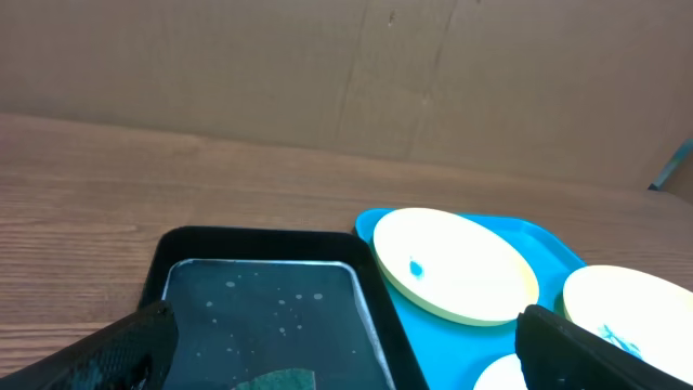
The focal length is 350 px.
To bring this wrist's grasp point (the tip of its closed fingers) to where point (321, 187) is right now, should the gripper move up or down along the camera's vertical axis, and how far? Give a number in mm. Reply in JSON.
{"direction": "up", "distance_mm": 46}

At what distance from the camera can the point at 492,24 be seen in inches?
23.16

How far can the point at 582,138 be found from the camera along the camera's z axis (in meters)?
0.74

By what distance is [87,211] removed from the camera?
361mm

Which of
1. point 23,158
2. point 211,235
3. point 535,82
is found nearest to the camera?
point 211,235

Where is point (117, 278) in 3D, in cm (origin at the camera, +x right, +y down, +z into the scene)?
(-19.6, 7.0, 29.7)

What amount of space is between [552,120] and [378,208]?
0.46 meters

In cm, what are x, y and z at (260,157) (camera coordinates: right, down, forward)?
(-13.8, -6.1, 55.5)

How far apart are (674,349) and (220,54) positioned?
67.0cm

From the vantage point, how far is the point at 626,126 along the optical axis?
29.49 inches

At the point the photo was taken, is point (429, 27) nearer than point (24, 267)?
No

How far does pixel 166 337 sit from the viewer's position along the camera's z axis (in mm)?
90

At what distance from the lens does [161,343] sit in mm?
88

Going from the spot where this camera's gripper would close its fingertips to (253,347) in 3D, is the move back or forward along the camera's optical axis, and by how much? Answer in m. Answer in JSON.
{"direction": "forward", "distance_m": 0.166}

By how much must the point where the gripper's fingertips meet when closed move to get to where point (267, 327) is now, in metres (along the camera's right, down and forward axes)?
(-0.063, 0.071, 0.184)

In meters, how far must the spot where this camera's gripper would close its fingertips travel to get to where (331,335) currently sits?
0.21

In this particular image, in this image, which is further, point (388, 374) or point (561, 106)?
point (561, 106)

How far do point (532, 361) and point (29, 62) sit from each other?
2.239 ft

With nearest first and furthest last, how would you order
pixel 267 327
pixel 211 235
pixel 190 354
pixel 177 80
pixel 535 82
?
pixel 190 354, pixel 267 327, pixel 211 235, pixel 177 80, pixel 535 82

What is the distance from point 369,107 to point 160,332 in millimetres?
572

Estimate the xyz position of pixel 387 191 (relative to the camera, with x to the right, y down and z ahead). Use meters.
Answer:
(0.061, -0.008, 0.549)

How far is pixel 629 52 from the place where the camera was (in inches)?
26.10

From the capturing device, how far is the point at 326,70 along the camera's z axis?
22.66 inches

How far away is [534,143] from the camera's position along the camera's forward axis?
28.55 inches

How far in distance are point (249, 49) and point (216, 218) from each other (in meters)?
0.29

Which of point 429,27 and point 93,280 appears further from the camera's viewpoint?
point 429,27

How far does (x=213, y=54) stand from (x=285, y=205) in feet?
0.89
